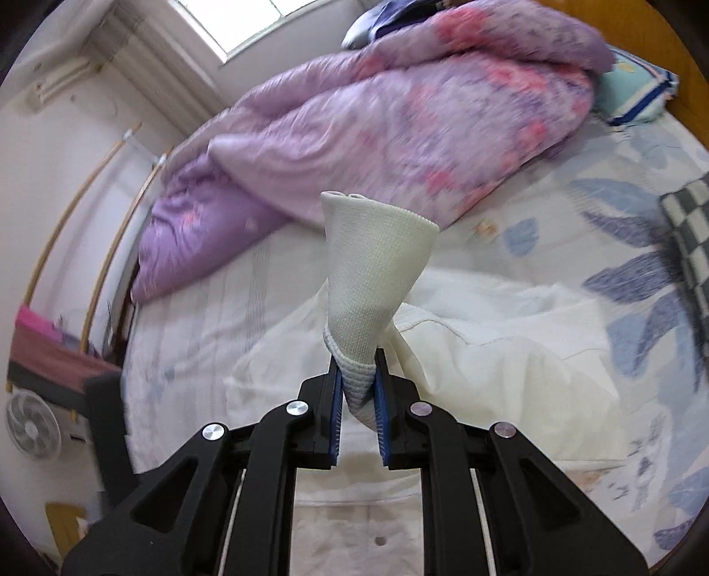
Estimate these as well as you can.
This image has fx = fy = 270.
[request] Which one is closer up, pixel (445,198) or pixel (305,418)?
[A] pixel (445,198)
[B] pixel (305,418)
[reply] [B] pixel (305,418)
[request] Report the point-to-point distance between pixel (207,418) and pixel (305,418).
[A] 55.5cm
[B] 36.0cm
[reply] [A] 55.5cm
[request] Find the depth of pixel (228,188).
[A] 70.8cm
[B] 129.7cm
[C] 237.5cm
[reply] [A] 70.8cm
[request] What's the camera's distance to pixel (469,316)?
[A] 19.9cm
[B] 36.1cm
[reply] [B] 36.1cm
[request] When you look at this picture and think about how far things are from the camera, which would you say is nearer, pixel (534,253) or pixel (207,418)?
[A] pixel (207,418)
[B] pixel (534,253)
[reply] [B] pixel (534,253)
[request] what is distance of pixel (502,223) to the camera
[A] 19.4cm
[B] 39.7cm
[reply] [B] 39.7cm
